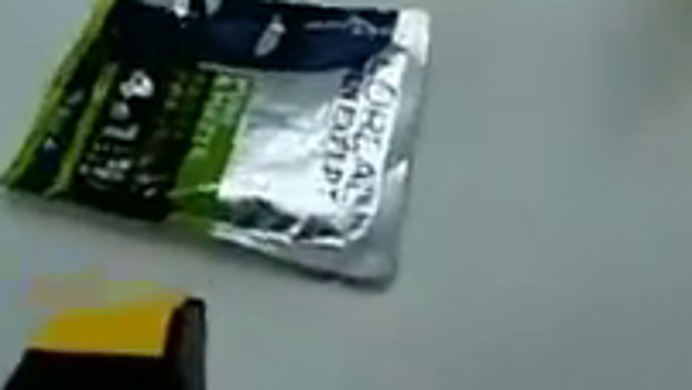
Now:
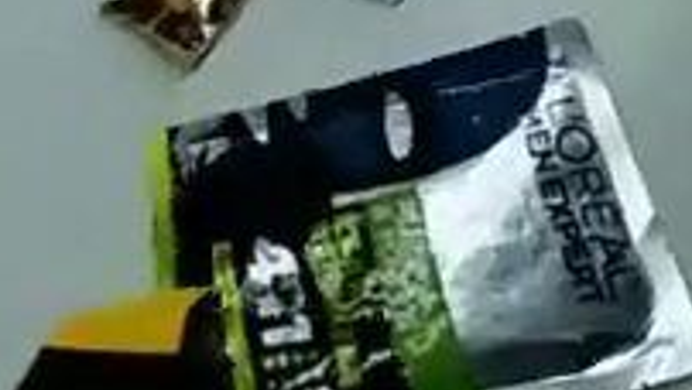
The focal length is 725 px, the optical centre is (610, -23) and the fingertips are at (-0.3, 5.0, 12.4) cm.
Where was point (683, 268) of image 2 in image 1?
[408, 207]
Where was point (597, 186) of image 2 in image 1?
[378, 126]
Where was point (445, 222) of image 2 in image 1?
[261, 104]
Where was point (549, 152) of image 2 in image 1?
[357, 90]
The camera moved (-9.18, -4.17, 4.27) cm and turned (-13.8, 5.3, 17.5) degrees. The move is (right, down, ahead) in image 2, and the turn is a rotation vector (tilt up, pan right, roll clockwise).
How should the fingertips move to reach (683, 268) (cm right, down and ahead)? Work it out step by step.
Same point in image 1: (408, 207)
Lens distortion: large, but it has little effect on this depth
Corrected for the turn = (408, 207) rotated by (13.8, -5.3, -17.5) degrees = (399, 89)
Shift in x = 399 − 683 = -284 px
Pixels from centre = 399 − 610 = -211 px
Depth = (focal length × move right − pixels from centre × move ahead) / shift = (725 × (-9.18) − (-211) × 4.27) / (-284) = (-6655.5 − (-900.97)) / (-284) = -5754.53 / (-284) = 20.3 cm
Right of the camera ≈ 2.2 cm
Down from the camera ≈ 8.7 cm
Offset = (right, down, depth) − fingertips = (2.2, 8.7, 20.3) − (-0.3, 5.0, 12.4) = (2.5, 3.7, 7.9) cm
Between the fingers? no
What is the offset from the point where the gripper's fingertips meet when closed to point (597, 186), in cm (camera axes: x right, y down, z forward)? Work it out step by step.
Same point in image 1: (378, 126)
Lens distortion: large, but it has little effect on this depth
Corrected for the turn = (378, 126) rotated by (13.8, -5.3, -17.5) degrees = (341, 26)
Shift in x = 341 − 597 = -256 px
Pixels from centre = 341 − 610 = -269 px
Depth = (focal length × move right − pixels from centre × move ahead) / shift = (725 × (-9.18) − (-269) × 4.27) / (-256) = (-6655.5 − (-1148.63)) / (-256) = -5506.87 / (-256) = 21.5 cm
Right of the camera ≈ -0.4 cm
Down from the camera ≈ 6.4 cm
Offset = (right, down, depth) − fingertips = (-0.4, 6.4, 21.5) − (-0.3, 5.0, 12.4) = (-0.1, 1.4, 9.1) cm
Between the fingers? no
